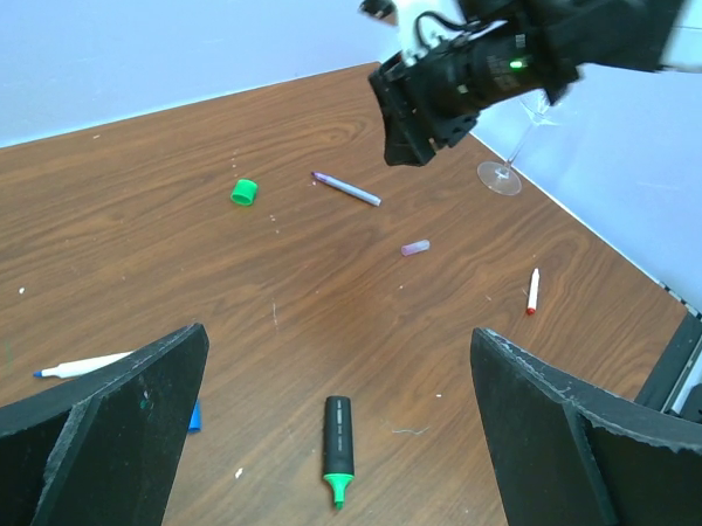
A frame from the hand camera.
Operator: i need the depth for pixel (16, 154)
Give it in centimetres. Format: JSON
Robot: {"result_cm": 54.1}
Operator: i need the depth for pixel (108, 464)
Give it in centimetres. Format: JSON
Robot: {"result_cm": 9.2}
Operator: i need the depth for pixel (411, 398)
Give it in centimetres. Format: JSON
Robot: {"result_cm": 47.1}
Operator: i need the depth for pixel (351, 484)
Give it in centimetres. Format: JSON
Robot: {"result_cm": 40.4}
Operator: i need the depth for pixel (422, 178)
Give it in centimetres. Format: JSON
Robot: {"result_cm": 70.7}
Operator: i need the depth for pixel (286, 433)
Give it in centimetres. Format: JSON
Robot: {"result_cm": 41.8}
